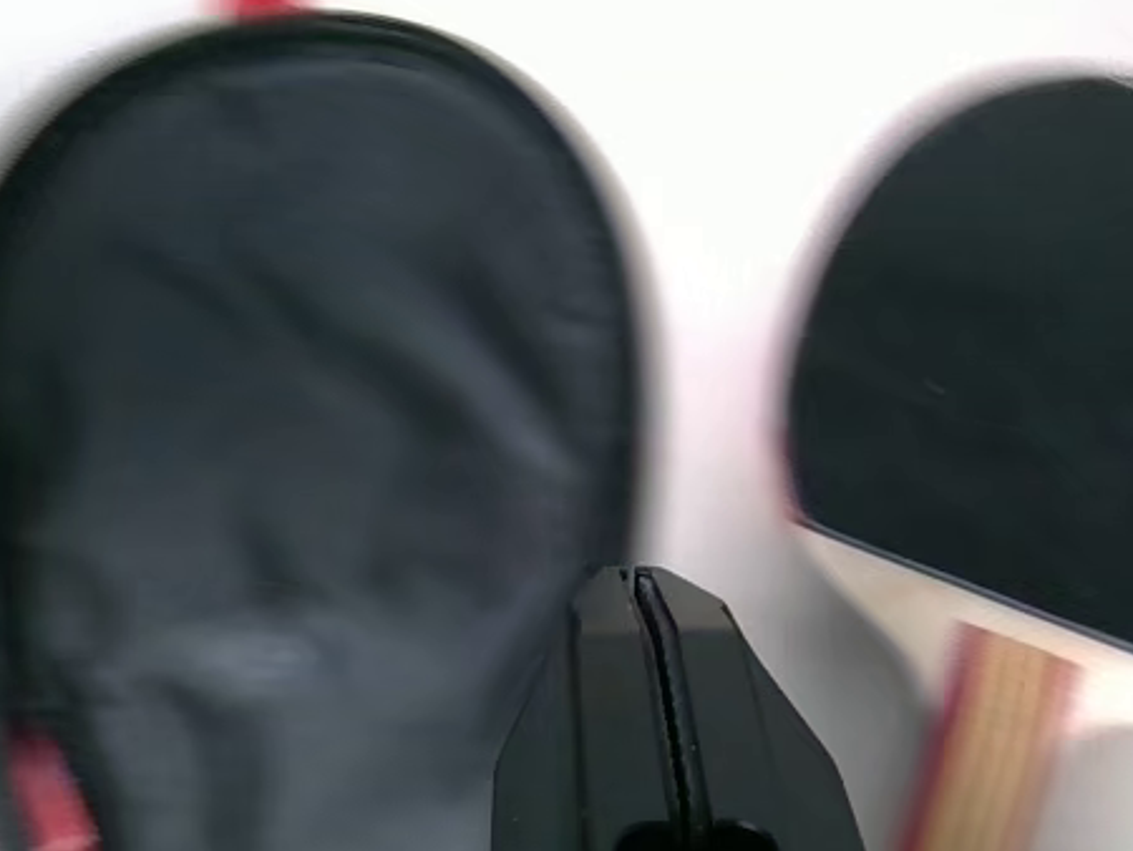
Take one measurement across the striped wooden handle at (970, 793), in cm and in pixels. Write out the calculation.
True span ≈ 2.5 cm
Edges: (922, 780), (1038, 813)
Apparent span = sqrt((1038 - 922)^2 + (813 - 780)^2) = 121 px
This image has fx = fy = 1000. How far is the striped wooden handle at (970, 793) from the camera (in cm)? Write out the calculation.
Distance = focal length * true span / apparent span = 1000 * 2.5 / 121 = 20.7 cm
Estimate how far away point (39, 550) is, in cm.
23.8
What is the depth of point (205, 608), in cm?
23.2
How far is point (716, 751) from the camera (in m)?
0.094
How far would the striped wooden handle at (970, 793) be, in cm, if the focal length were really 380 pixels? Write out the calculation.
Distance = focal length * true span / apparent span = 380 * 2.5 / 121 = 7.9 cm
